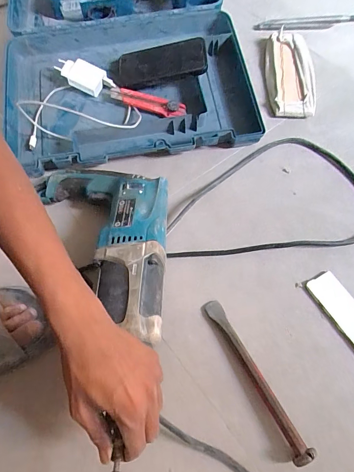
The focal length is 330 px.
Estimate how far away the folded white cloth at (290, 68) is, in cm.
64.7
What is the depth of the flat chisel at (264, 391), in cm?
40.0
